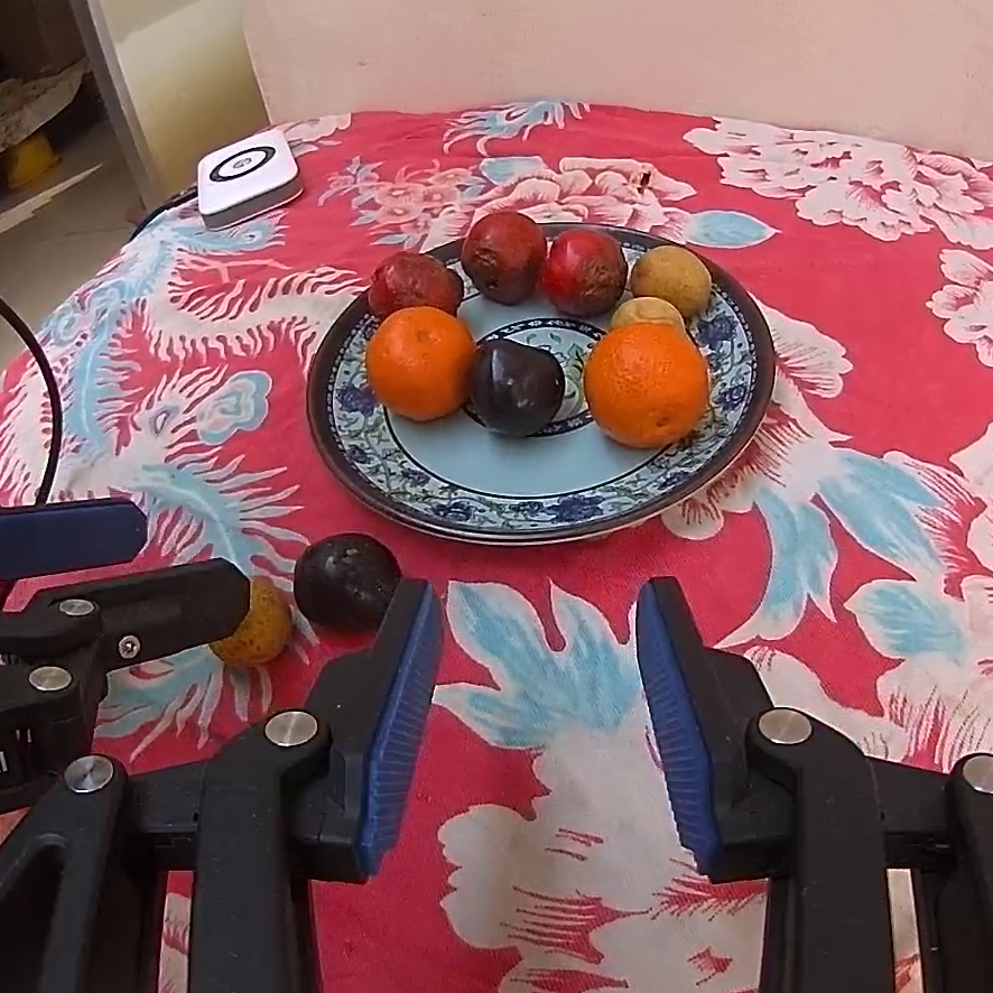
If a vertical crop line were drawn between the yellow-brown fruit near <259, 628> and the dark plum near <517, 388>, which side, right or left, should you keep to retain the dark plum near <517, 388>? right
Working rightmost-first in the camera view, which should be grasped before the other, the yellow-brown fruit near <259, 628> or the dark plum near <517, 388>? the dark plum
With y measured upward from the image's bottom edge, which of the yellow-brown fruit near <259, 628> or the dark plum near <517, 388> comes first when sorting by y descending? the dark plum
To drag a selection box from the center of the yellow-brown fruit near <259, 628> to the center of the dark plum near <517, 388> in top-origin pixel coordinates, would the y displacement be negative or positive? negative
